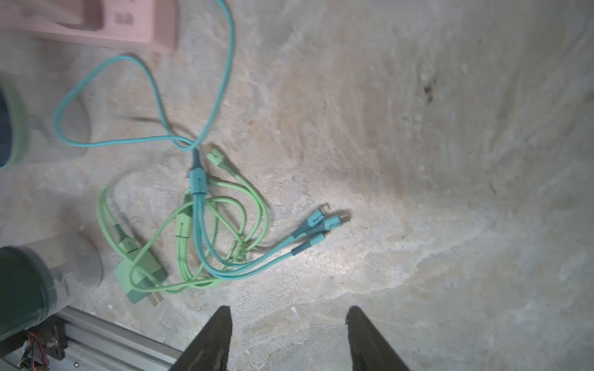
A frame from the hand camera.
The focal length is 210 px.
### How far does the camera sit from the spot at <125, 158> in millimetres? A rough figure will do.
242mm.

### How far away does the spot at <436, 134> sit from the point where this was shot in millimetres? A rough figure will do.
151mm.

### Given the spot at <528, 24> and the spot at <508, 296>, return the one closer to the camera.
The spot at <528, 24>.

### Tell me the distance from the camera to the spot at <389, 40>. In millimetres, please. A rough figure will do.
150mm.

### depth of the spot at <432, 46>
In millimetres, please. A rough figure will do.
143mm.

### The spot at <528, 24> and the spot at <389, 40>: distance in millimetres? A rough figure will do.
77mm.

